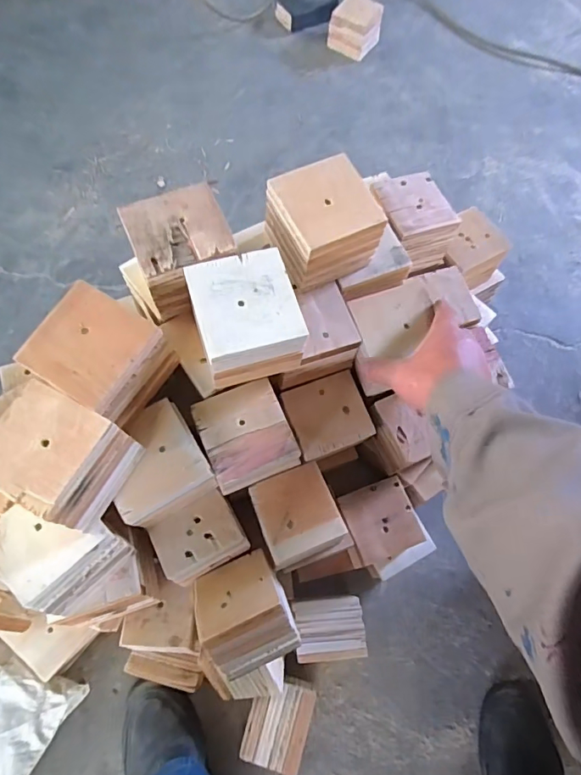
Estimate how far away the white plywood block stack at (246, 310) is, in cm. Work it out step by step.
Opposite edges: (230, 255), (265, 377)
Actual span ≈ 12.3 cm
Span in the image = √((265 − 230)² + (377 − 255)²) = 127 px
Focal length ≈ 470 px
Distance = focal length × actual span ÷ span in the image = 470 × 12.3 ÷ 127 = 45.5 cm
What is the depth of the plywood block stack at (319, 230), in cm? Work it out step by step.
Opposite edges: (300, 167), (351, 274)
Actual span ≈ 12.6 cm
Span in the image = √((351 − 300)² + (274 − 167)²) = 119 px
Distance = focal length × actual span ÷ span in the image = 470 × 12.6 ÷ 119 = 49.8 cm
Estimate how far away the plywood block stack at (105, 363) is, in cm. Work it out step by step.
Opposite edges: (45, 317), (154, 394)
Actual span ≈ 12.3 cm
Span in the image = √((154 − 45)² + (394 − 317)²) = 133 px
Distance = focal length × actual span ÷ span in the image = 470 × 12.3 ÷ 133 = 43.5 cm
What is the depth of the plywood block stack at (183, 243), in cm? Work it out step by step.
Opposite edges: (152, 196), (188, 310)
Actual span ≈ 12.0 cm
Span in the image = √((188 − 152)² + (310 − 196)²) = 120 px
Distance = focal length × actual span ÷ span in the image = 470 × 12.0 ÷ 120 = 47.0 cm
